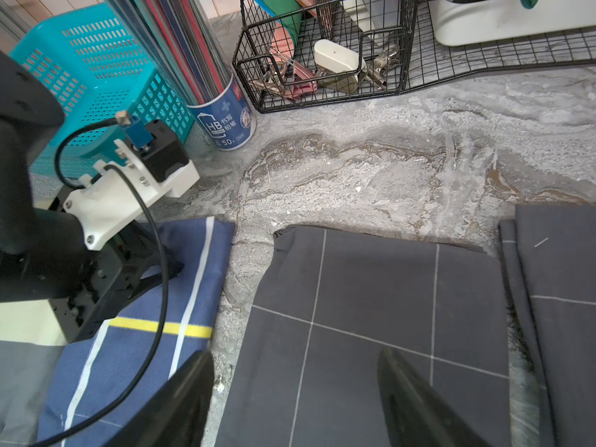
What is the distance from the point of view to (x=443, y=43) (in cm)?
28.4

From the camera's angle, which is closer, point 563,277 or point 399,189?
point 563,277

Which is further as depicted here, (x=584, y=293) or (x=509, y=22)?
(x=509, y=22)

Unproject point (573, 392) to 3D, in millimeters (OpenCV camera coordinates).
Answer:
(165, 94, 148)

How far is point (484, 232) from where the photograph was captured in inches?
8.42

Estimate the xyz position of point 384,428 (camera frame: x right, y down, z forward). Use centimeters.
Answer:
(5.8, 12.9, 16.9)

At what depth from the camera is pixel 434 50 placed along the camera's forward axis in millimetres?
310

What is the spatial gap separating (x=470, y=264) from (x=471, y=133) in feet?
0.455

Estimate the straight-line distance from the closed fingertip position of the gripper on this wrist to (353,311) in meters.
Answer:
0.116

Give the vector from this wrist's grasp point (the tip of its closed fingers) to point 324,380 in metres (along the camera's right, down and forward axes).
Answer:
(0.018, 0.060, 0.093)

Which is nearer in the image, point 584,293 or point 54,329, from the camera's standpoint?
point 584,293

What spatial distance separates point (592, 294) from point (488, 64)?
9.59 inches

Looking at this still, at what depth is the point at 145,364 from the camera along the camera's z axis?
0.712 feet

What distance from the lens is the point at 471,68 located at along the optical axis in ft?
0.931

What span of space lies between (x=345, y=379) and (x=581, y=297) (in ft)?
0.551

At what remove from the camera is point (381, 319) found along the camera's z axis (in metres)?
0.194

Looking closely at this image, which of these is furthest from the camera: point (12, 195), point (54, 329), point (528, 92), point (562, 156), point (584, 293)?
point (54, 329)

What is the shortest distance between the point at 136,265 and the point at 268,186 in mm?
157

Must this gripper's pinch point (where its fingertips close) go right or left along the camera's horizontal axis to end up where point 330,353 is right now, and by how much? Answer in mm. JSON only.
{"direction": "right", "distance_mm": 23}

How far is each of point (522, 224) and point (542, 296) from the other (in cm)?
5.0

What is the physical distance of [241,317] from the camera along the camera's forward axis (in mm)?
246

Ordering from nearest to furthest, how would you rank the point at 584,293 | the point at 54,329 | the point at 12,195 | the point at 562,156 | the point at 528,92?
the point at 12,195
the point at 584,293
the point at 562,156
the point at 528,92
the point at 54,329

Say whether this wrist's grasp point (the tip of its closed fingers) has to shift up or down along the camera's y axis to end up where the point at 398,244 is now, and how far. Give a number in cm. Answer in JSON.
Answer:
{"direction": "up", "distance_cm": 3.3}

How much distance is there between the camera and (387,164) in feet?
0.875

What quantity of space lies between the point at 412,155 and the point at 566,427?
0.217m

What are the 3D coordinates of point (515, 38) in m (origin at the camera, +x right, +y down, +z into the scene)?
(0.251, -0.199, 0.282)

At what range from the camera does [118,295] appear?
18.8cm
